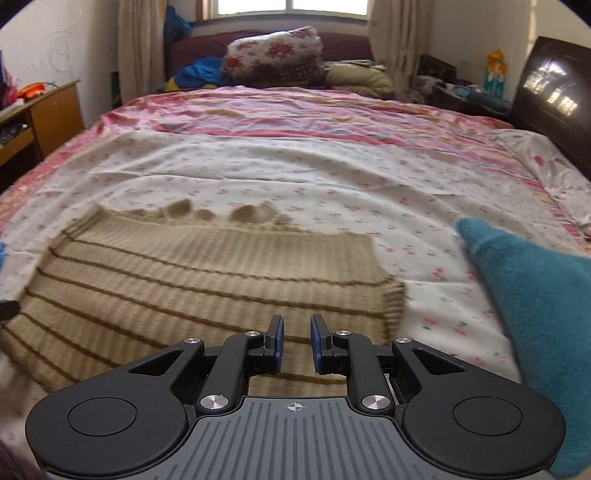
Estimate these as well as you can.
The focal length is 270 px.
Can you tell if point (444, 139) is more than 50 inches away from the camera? No
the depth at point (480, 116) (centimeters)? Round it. 97 centimeters
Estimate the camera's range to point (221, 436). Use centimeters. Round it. 5 centimeters
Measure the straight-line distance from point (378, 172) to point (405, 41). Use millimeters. 1818 millimeters
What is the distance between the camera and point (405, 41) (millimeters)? 1415 millimeters
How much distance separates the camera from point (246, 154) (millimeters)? 474 millimeters
